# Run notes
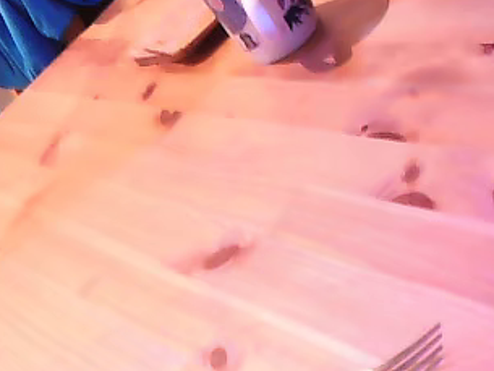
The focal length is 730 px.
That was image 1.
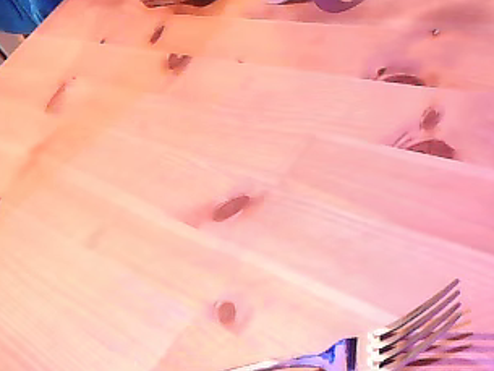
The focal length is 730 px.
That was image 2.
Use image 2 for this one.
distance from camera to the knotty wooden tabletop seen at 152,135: 23.5 in
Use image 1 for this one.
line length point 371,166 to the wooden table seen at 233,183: 4.5 in
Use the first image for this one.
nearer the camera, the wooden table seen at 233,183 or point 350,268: point 350,268
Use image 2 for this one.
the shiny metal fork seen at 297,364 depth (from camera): 14.2 in
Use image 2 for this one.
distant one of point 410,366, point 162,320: point 162,320
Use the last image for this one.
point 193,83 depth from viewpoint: 24.3 in
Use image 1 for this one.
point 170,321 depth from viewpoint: 18.6 in
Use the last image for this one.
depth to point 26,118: 29.7 in
